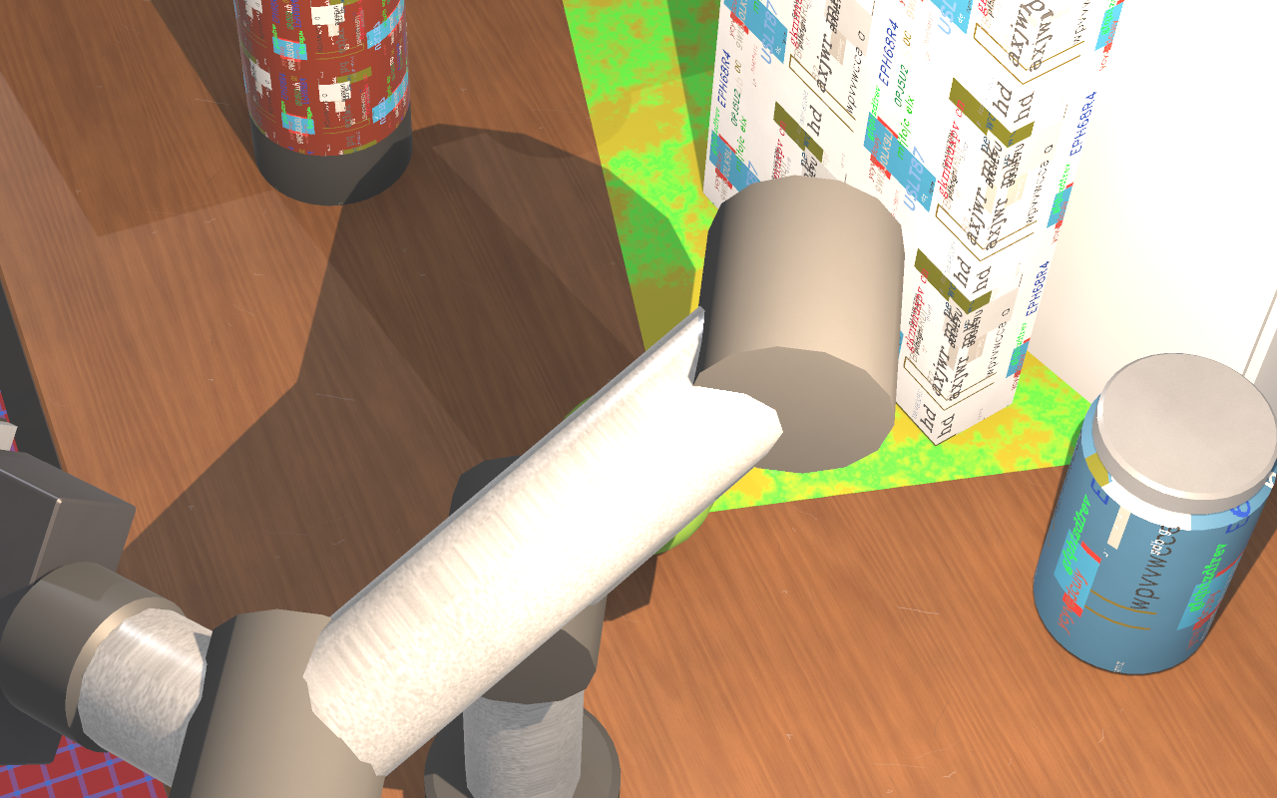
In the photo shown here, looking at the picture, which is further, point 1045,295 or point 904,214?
point 1045,295

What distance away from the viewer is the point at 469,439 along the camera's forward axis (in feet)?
3.91

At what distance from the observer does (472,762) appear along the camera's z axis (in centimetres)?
100.6

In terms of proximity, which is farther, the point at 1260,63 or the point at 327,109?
the point at 327,109

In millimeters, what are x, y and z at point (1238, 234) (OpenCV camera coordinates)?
(272, -74, 1062)

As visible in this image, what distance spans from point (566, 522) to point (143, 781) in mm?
1431

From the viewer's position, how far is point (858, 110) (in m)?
1.11

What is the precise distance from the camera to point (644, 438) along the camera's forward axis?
743 millimetres

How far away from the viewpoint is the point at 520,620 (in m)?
0.74

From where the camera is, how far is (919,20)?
103.5cm

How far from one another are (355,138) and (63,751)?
1028mm

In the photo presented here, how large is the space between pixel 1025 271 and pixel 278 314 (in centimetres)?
39.2

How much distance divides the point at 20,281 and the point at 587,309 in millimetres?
300

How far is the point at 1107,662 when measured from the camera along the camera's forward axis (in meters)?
1.11

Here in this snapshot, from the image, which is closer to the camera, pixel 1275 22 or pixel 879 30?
pixel 1275 22

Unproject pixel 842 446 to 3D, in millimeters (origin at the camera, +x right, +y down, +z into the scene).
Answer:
(66, 15, 761)

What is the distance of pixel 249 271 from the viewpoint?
1251mm

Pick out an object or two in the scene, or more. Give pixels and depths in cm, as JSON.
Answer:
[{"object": "jar", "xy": [1155, 512], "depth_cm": 101.9}]
